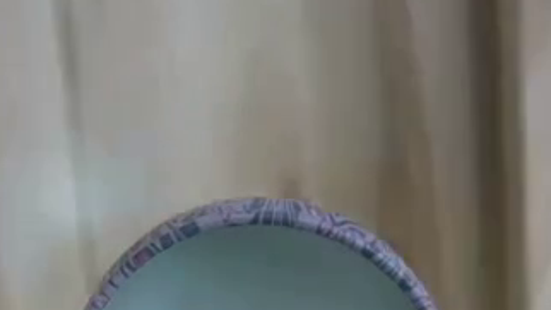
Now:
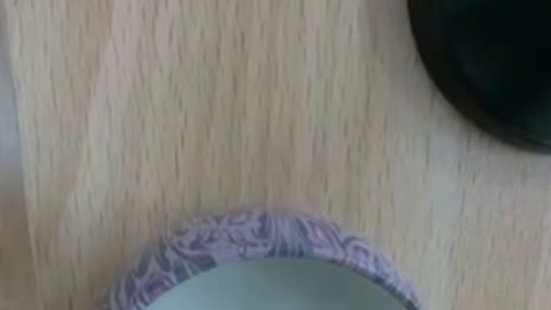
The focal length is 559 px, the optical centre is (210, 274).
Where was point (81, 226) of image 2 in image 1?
out of view
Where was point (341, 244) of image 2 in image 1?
moved
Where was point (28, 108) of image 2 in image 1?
[528, 212]
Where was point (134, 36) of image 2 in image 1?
out of view
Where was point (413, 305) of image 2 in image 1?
moved
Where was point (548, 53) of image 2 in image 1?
out of view
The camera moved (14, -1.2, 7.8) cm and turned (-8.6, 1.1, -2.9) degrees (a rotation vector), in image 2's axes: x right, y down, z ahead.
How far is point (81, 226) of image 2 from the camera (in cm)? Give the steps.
Same point in image 1: out of view, so can't triangulate
Depth ≈ 11.2 cm
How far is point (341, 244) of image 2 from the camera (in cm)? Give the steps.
Same point in image 1: it moved, so can't triangulate
Depth ≈ 8.5 cm
